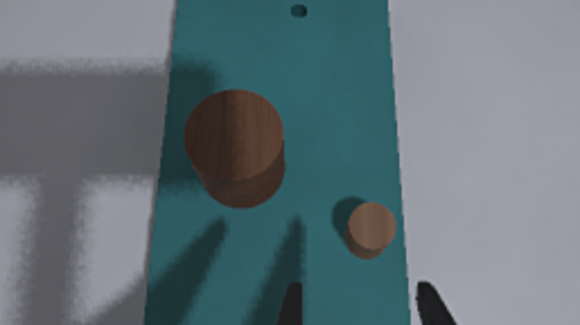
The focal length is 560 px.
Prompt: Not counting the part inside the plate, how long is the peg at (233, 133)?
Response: Approx. 33 mm.

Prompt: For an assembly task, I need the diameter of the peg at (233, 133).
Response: Approx. 31 mm.

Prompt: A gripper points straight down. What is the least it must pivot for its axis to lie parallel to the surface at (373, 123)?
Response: Approx. 90 deg.

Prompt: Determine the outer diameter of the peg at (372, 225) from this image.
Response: Approx. 15 mm.

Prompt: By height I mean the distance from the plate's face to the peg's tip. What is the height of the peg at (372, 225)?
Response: Approx. 19 mm.

